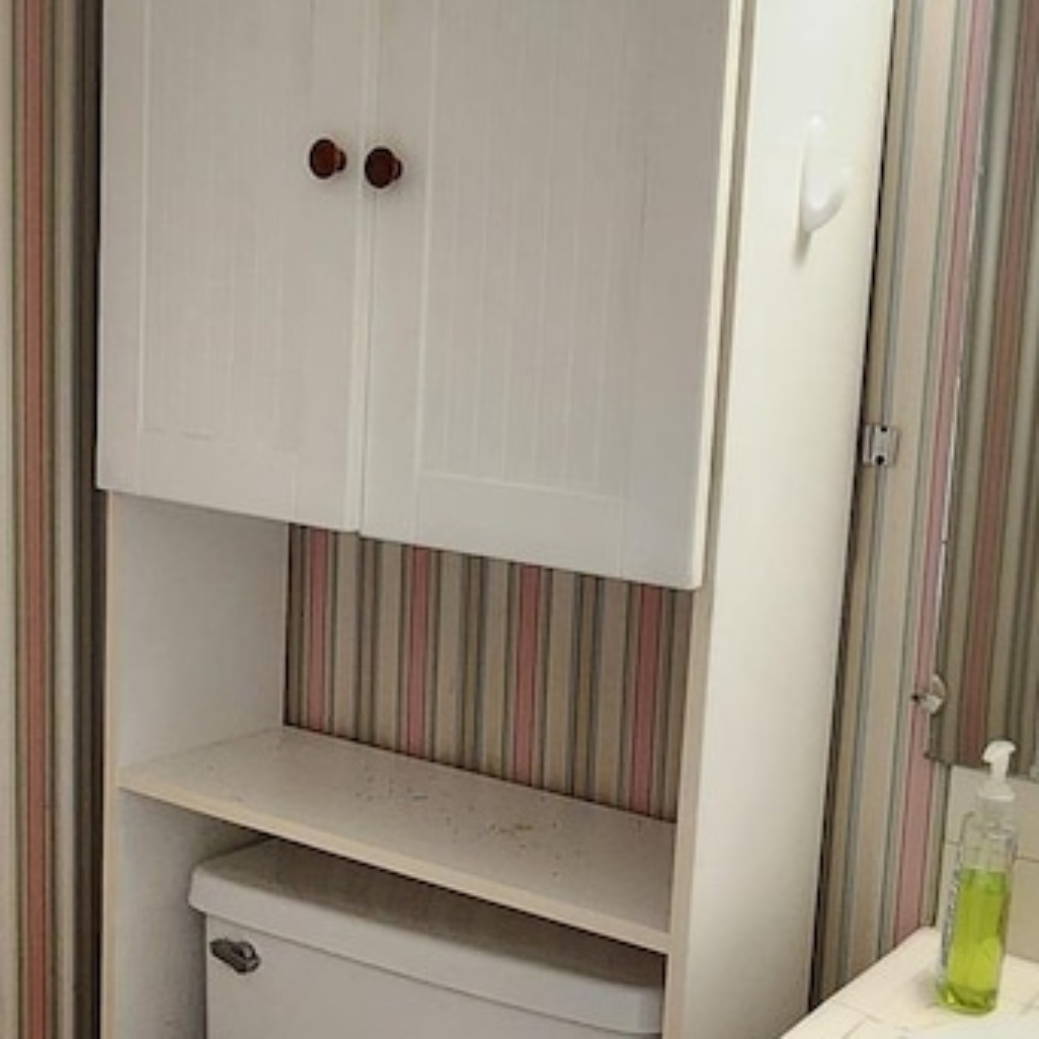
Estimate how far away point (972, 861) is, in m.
1.304
